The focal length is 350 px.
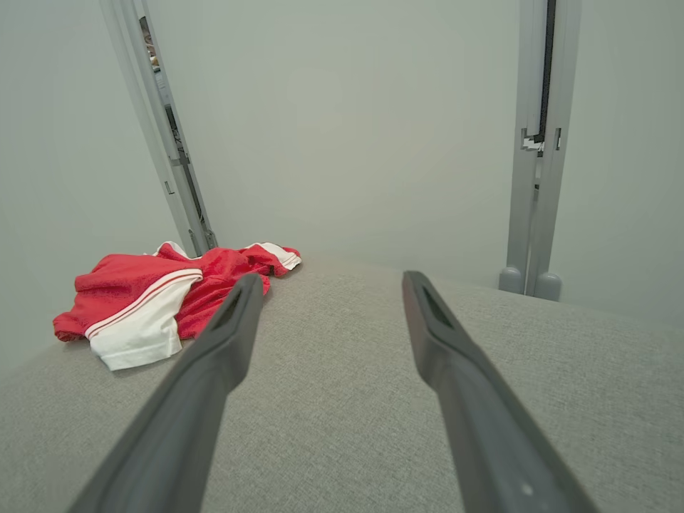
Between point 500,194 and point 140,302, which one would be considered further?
point 500,194

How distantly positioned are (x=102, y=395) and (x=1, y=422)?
119mm

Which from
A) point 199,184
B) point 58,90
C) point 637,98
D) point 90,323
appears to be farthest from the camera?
point 199,184

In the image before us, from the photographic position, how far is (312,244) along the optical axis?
1019 mm

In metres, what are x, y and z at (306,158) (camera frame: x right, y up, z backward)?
(-0.091, 0.253, -0.902)

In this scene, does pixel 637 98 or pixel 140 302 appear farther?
pixel 637 98

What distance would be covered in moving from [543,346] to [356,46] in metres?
0.66

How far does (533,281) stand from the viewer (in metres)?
0.70

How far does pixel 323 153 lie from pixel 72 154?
1.889 feet

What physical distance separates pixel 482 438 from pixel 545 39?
2.202ft

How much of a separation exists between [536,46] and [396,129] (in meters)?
0.27

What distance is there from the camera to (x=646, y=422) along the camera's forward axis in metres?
0.24

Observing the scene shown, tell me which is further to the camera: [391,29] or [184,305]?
[391,29]

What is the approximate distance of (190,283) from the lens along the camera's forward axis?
41.4 centimetres

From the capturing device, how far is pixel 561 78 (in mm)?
553

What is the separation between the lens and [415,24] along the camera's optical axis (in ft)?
2.09

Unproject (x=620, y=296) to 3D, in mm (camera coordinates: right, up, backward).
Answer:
(483, -69, -629)

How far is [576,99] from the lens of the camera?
0.55 metres

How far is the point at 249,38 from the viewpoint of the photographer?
2.797 feet

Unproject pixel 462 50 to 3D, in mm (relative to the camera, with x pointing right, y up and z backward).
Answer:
(208, 357, -612)

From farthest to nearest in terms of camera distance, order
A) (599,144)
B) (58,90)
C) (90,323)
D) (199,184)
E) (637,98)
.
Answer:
(199,184)
(58,90)
(599,144)
(637,98)
(90,323)

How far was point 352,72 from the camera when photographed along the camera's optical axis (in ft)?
2.43

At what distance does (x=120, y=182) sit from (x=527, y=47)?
896 millimetres
